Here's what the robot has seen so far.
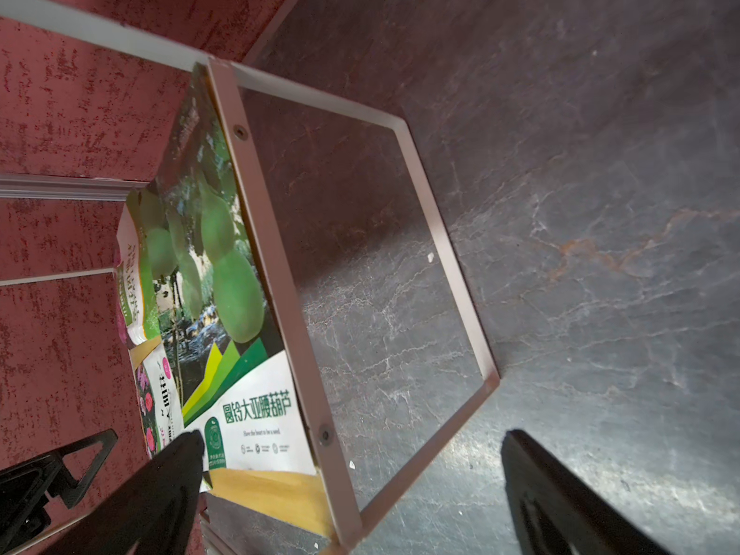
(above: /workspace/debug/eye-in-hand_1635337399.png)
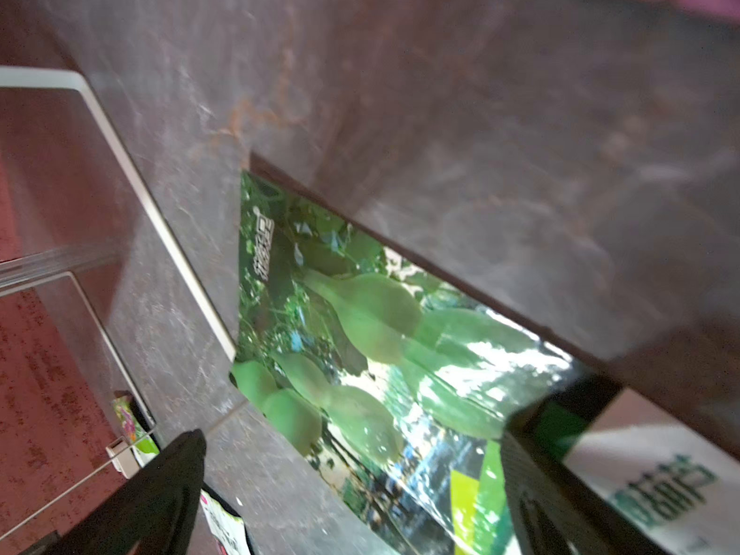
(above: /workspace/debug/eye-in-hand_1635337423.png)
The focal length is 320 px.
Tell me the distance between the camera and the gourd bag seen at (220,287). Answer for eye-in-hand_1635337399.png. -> 0.149 m
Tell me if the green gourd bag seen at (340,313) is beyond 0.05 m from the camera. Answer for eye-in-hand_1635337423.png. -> Yes
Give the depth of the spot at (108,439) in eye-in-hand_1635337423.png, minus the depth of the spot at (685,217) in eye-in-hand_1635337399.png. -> 0.467 m
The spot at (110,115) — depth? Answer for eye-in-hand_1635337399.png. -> 0.469 m
